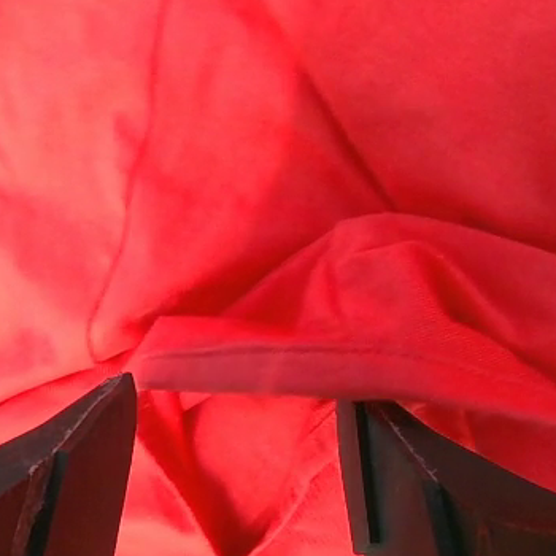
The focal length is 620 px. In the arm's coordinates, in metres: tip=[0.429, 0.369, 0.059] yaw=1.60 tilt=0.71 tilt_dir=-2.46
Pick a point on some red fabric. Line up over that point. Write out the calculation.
Red fabric: at (275, 178)
Going straight down, the gripper lands at: (238, 395)
Error right in the image ≈ -0.004 m
Error up in the image ≈ 0.049 m
Image right, in the arm's axes = (cos(yaw), sin(yaw)) = (cos(1.60), sin(1.60)) = (-0.029, 1.000)
Image up, in the arm's axes = (-sin(yaw), cos(yaw)) = (-1.000, -0.029)
Move = error right × image right + error up × image up = -0.004 × (-0.029, 1.000) + 0.049 × (-1.000, -0.029) = (-0.049, -0.005) m
New position = tip + move = (0.429, 0.369) + (-0.049, -0.005) = (0.380, 0.364) m
Distance to move = √((-0.049)² + (-0.005)²) = 0.049 m
Lined up to begin with (within 0.02 m)? 0.049 ≥ 0.02, so no
